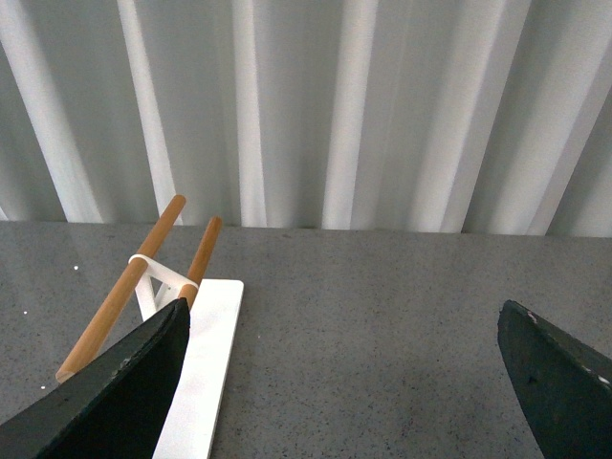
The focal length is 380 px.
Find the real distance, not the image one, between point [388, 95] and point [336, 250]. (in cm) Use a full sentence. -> The Euclidean distance from point [388, 95] to point [336, 250] measures 24.8 cm.
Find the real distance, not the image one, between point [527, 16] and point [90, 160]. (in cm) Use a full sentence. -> The Euclidean distance from point [527, 16] to point [90, 160] measures 67.3 cm.
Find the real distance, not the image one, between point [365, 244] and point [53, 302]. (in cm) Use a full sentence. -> The Euclidean distance from point [365, 244] to point [53, 302] measures 45.6 cm.
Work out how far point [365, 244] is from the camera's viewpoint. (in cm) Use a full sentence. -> Point [365, 244] is at a depth of 63.9 cm.
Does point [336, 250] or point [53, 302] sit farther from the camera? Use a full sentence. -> Measured from the camera, the farther of point [336, 250] and point [53, 302] is point [336, 250].
